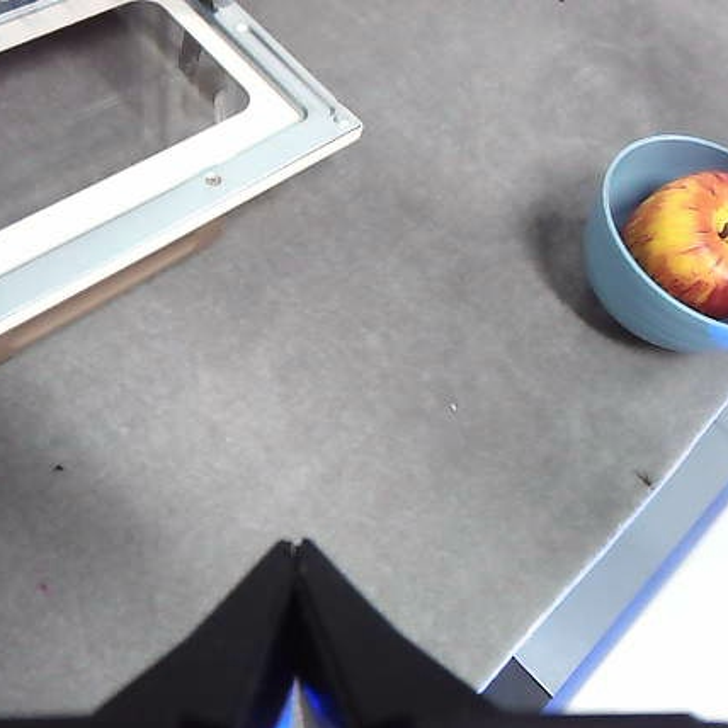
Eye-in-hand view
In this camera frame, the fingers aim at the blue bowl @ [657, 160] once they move up.
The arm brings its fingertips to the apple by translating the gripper 8.0 inches to the right, 0.7 inches up and 11.1 inches forward.
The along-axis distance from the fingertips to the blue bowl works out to 12.8 inches.
